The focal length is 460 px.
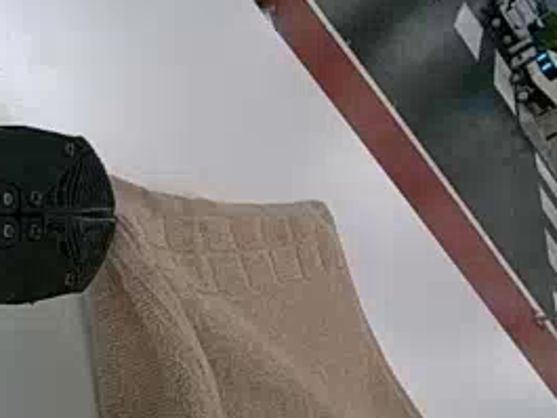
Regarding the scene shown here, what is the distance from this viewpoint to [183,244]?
0.992 ft

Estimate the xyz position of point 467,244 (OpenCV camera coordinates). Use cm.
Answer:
(121.2, 23.1, 293.8)

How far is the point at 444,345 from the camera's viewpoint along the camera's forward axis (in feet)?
1.61

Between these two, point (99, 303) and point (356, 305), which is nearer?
point (99, 303)

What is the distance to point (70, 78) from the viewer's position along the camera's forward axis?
11.88 inches

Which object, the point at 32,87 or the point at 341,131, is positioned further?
the point at 341,131

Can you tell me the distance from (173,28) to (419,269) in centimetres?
36.2

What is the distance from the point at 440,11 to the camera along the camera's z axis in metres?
5.64

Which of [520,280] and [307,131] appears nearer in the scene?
[307,131]

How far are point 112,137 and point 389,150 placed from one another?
2.56 metres

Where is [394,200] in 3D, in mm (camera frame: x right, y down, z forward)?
(138, -10, 549)

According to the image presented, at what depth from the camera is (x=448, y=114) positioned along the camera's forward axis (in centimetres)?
389.8

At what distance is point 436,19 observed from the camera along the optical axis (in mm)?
5304

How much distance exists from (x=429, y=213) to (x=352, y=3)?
1764 millimetres

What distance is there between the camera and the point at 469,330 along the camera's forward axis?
0.54m

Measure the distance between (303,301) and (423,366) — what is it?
0.564 ft

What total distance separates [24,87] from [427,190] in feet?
9.21

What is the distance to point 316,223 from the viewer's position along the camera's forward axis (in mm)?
408

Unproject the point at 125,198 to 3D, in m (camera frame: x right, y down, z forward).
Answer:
(-0.097, -0.007, 0.285)

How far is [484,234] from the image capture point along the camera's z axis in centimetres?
324.1

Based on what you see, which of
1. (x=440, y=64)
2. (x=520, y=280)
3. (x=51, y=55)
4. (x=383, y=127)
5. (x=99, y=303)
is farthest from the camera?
(x=440, y=64)

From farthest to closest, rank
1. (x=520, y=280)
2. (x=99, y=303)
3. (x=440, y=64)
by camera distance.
(x=440, y=64) → (x=520, y=280) → (x=99, y=303)

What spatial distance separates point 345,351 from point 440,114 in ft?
12.17
